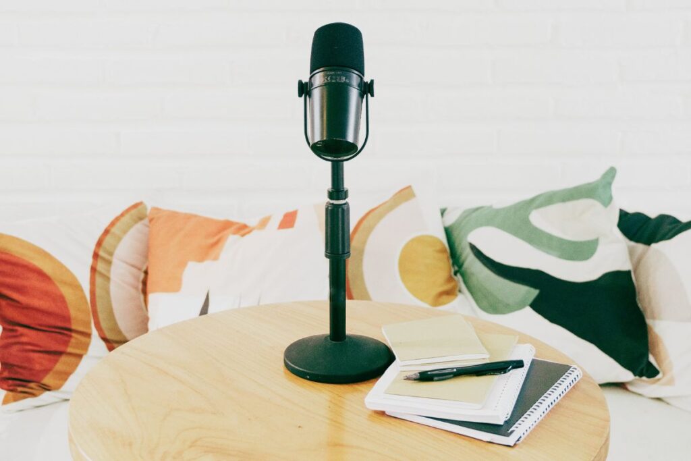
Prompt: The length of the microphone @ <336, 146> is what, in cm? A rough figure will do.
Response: About 42 centimetres

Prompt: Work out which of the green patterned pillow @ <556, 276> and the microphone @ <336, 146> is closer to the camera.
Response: The microphone

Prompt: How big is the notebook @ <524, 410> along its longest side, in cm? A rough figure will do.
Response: About 21 centimetres

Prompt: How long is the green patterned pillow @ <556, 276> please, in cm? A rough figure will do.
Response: About 48 centimetres

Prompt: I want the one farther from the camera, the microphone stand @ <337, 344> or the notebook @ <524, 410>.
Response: The microphone stand

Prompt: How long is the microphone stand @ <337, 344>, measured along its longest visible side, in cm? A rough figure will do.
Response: About 36 centimetres

